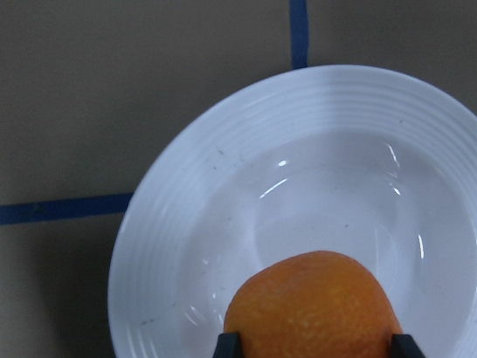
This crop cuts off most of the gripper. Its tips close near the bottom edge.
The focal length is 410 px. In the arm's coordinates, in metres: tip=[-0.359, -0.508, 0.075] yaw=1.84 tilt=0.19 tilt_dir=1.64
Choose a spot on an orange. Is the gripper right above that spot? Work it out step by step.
Orange: at (313, 318)
Going straight down, the gripper lands at: (313, 356)
Error right in the picture ≈ -0.003 m
Error up in the picture ≈ 0.020 m
Picture right, in the arm's axes = (cos(yaw), sin(yaw)) = (cos(1.84), sin(1.84)) = (-0.266, 0.964)
Picture up, in the arm's axes = (-sin(yaw), cos(yaw)) = (-0.964, -0.266)
Move = error right · picture right + error up · picture up = -0.003 · (-0.266, 0.964) + 0.020 · (-0.964, -0.266) = (-0.018, -0.008) m
New position = tip + move = (-0.359, -0.508) + (-0.018, -0.008) = (-0.377, -0.516) m
Length of the move = √((-0.018)² + (-0.008)²) = 0.01970 m
Lined up (within 0.02 m)? 0.01970 < 0.02, so yes
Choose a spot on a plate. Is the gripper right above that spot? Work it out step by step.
Plate: at (354, 161)
Going straight down, the gripper lands at: (313, 356)
Error right in the picture ≈ 0.037 m
Error up in the picture ≈ 0.075 m
Picture right, in the arm's axes = (cos(yaw), sin(yaw)) = (cos(1.84), sin(1.84)) = (-0.266, 0.964)
Picture up, in the arm's axes = (-sin(yaw), cos(yaw)) = (-0.964, -0.266)
Move = error right · picture right + error up · picture up = 0.037 · (-0.266, 0.964) + 0.075 · (-0.964, -0.266) = (-0.082, 0.016) m
New position = tip + move = (-0.359, -0.508) + (-0.082, 0.016) = (-0.441, -0.492) m
Length of the move = √((-0.082)² + 0.016²) = 0.084 m
Lined up (within 0.02 m)? 0.084 ≥ 0.02, so no
